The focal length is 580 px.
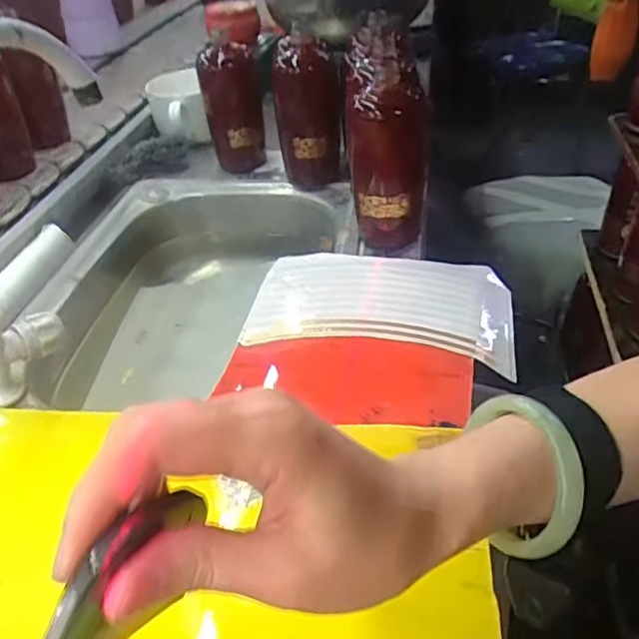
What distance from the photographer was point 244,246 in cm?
85.1

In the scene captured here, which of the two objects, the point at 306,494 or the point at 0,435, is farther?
the point at 0,435

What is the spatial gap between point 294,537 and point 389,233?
0.53 meters

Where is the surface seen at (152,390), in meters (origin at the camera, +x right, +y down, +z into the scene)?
(-0.194, 0.083, 0.668)

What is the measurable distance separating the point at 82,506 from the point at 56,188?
0.73 meters

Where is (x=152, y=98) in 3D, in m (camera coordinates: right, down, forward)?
(-0.264, -0.349, 0.911)

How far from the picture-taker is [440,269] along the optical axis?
2.066 feet

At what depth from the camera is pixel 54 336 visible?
527 mm

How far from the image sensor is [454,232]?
1.17 metres

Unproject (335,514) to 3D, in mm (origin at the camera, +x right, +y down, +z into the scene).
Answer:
(5, 63, 187)

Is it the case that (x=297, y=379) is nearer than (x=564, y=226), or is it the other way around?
(x=297, y=379)

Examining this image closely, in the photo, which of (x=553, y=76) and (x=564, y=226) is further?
(x=553, y=76)

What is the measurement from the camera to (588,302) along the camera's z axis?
3.140 feet

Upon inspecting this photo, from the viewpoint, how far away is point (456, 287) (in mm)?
639

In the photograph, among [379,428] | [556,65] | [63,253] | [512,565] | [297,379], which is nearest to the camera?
[512,565]

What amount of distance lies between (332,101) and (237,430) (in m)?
0.68

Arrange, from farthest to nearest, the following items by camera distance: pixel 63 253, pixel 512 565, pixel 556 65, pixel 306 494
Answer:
pixel 556 65 → pixel 63 253 → pixel 512 565 → pixel 306 494

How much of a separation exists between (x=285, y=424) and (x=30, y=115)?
2.809ft

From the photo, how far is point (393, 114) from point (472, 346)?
0.25m

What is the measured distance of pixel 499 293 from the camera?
0.62 metres

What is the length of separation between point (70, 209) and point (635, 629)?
88.6 cm

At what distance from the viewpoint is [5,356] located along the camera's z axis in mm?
501

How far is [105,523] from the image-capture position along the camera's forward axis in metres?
0.17
